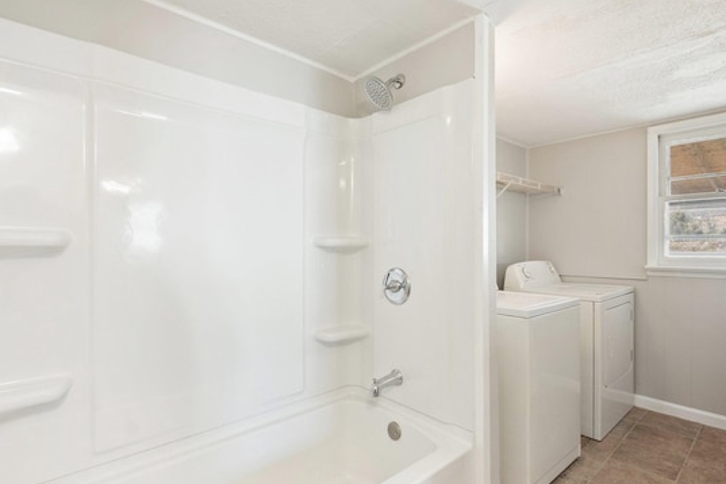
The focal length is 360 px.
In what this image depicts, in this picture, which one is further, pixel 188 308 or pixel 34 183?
pixel 188 308

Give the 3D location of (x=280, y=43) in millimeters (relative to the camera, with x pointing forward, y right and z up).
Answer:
(1759, -378, 917)

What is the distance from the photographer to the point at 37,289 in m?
1.21

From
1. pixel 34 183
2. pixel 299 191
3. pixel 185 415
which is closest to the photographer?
pixel 34 183

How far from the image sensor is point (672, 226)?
8.67ft

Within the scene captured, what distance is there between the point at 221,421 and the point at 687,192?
3366 mm

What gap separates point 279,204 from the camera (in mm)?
1729

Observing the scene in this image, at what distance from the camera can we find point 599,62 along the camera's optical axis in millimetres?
1847

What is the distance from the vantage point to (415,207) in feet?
5.56

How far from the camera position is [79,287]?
127cm

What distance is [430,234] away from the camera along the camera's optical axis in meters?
1.63

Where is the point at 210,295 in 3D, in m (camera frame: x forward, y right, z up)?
(1.53, -0.63, -0.23)

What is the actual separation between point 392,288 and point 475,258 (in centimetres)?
47

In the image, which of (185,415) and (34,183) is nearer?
(34,183)

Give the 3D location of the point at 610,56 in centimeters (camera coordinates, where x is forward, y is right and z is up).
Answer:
(178, 122, 91)

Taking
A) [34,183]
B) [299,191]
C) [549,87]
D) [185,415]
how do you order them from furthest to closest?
1. [549,87]
2. [299,191]
3. [185,415]
4. [34,183]

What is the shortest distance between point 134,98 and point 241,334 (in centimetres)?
100

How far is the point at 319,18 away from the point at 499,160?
203cm

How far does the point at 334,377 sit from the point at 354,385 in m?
0.14

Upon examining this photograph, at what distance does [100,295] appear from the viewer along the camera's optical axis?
130cm

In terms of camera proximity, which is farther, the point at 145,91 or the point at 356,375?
the point at 356,375

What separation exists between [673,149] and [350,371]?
2.86m

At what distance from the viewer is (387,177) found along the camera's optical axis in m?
1.83
